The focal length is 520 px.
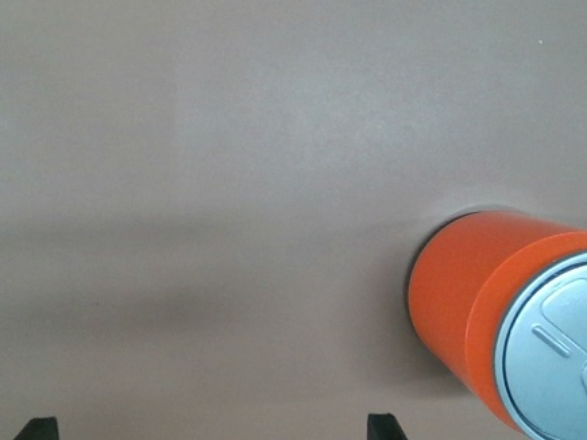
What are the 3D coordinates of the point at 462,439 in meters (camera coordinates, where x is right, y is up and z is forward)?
(0.197, -0.258, 0.623)

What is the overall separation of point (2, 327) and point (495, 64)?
61.9cm

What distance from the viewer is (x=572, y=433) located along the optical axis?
0.410 metres

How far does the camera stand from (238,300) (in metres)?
0.584

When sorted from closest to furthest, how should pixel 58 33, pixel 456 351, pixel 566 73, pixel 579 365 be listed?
pixel 579 365 → pixel 456 351 → pixel 58 33 → pixel 566 73

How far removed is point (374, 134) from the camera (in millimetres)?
574

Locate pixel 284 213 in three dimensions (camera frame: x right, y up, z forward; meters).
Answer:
(-0.011, 0.007, 0.577)

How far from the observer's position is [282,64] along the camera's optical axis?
558 millimetres

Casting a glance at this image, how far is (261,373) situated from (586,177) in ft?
1.375

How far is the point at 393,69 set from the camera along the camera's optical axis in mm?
567

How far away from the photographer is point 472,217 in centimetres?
56.4

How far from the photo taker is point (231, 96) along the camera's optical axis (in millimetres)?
558

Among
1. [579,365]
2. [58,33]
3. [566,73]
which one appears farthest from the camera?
[566,73]

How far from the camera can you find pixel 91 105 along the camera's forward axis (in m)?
0.547

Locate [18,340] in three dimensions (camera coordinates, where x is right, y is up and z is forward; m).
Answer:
(-0.317, -0.139, 0.572)

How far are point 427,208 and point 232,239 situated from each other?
0.216m

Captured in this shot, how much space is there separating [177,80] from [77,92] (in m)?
0.109

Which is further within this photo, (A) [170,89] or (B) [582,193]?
(B) [582,193]

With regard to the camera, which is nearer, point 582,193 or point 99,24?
point 99,24

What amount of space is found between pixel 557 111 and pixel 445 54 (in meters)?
0.136

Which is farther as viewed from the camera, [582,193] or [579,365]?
[582,193]

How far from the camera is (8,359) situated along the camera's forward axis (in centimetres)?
57.3

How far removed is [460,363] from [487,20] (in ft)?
1.165
